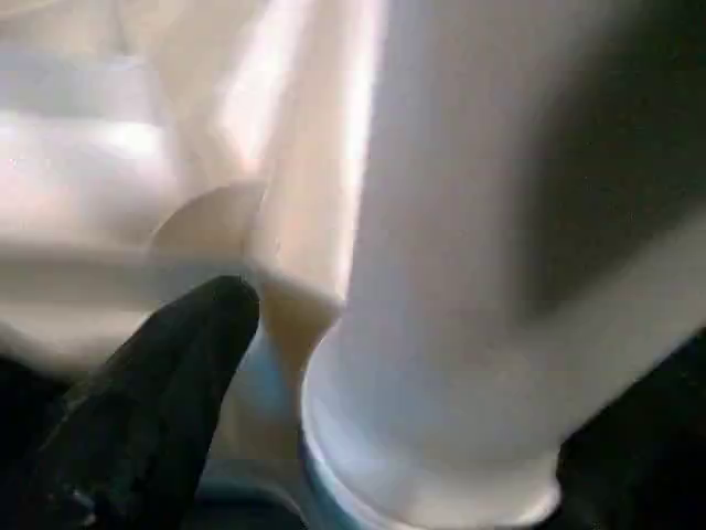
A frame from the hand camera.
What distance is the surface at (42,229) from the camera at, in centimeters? 16.5 cm
